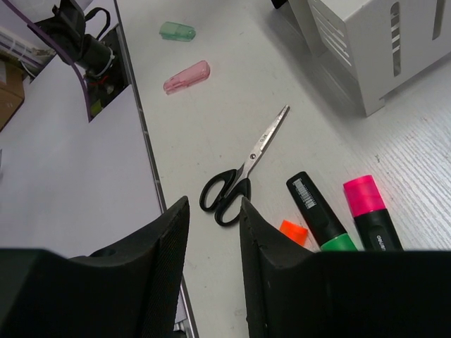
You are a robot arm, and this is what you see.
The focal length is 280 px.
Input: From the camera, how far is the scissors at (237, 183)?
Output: 32.7 cm
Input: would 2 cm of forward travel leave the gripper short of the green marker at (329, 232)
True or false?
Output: true
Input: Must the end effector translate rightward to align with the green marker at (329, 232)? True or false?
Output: true
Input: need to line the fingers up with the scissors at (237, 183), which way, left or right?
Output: right
